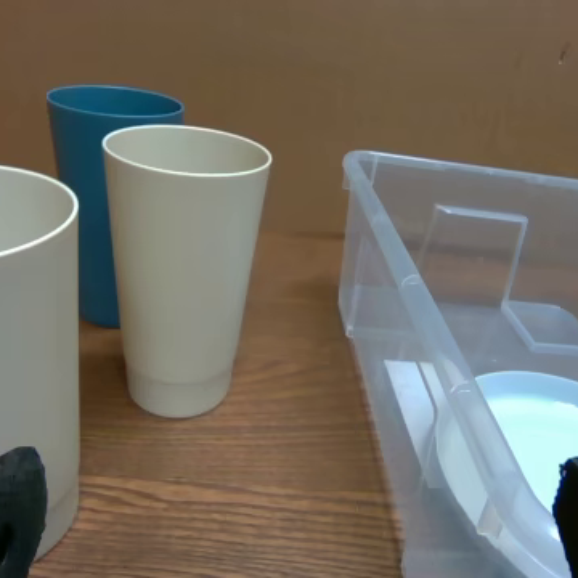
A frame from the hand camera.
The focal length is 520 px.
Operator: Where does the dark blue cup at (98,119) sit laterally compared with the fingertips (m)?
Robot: 0.125 left
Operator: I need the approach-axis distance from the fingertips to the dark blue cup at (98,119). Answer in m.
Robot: 0.256
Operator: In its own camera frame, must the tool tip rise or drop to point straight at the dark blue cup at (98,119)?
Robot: up
